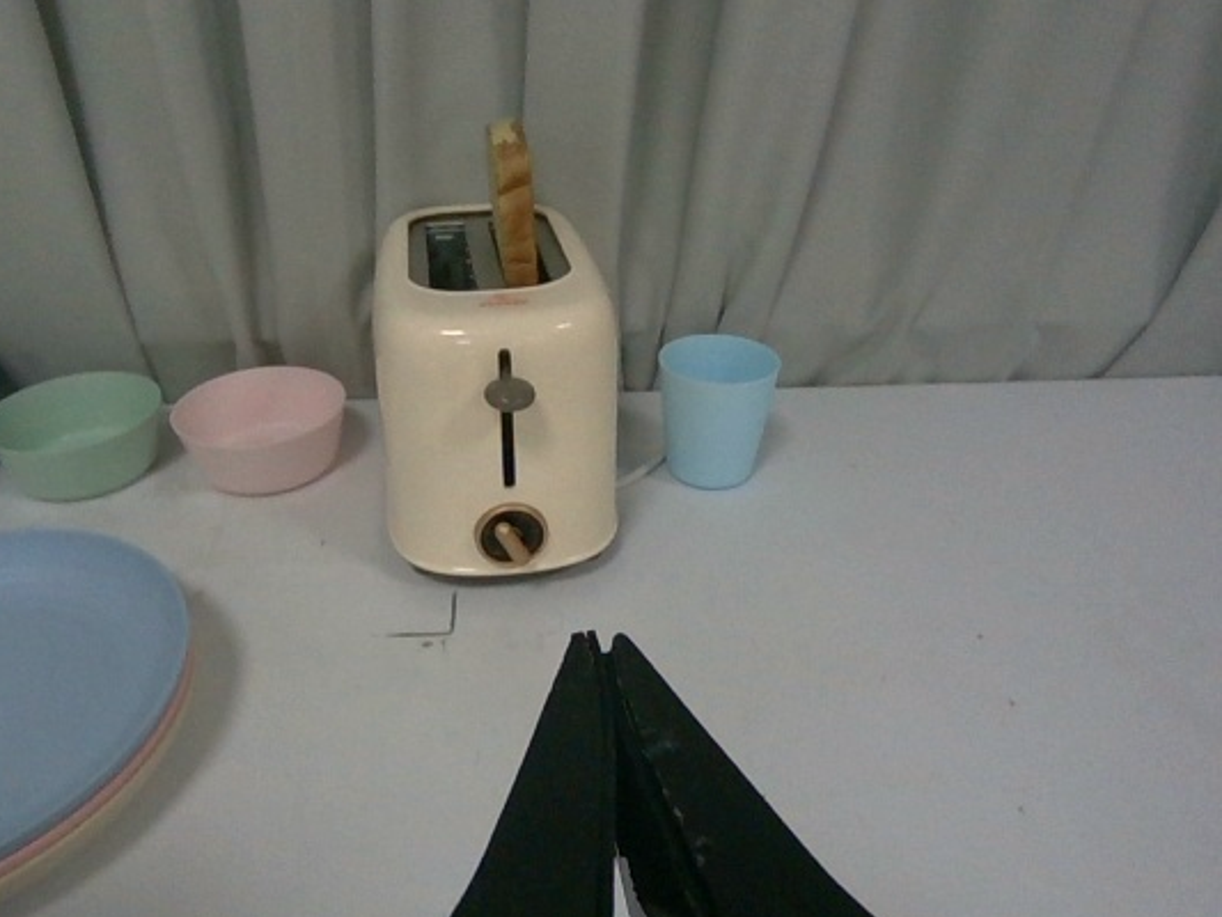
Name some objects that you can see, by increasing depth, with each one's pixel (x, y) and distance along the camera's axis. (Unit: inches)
- cream toaster: [498, 402], 16.8 in
- bread slice: [514, 218], 19.3 in
- blue cup: [716, 390], 21.9 in
- pink bowl: [257, 429], 26.0 in

